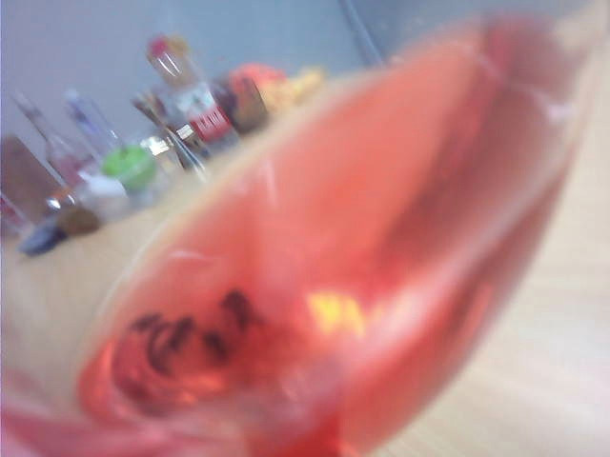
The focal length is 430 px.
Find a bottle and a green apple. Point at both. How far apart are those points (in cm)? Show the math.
Bottle: at (192, 104), depth ~ 80.6 cm
Green apple: at (130, 164), depth ~ 76.0 cm
Difference across the image ~ 15.2 cm
Depth difference = 80.6 - 76.0 = 4.6 cm
Distance = sqrt(difference across the image**2 + depth difference**2) = sqrt(15.2**2 + 4.6**2) = 15.9 cm
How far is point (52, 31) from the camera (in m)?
0.903
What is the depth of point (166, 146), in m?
0.861
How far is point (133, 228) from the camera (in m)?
0.707
